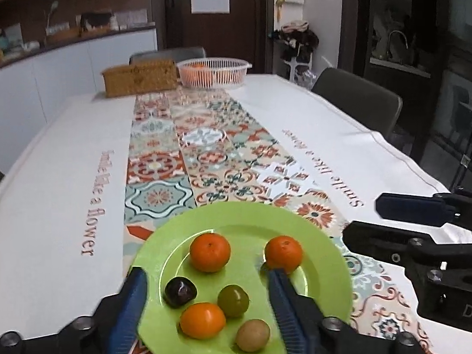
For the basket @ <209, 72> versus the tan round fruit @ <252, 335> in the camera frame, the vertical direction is up.
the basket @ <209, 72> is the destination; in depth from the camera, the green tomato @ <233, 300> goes farther
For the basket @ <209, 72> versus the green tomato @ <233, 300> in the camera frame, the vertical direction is up.
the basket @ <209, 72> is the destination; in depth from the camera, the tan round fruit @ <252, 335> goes farther
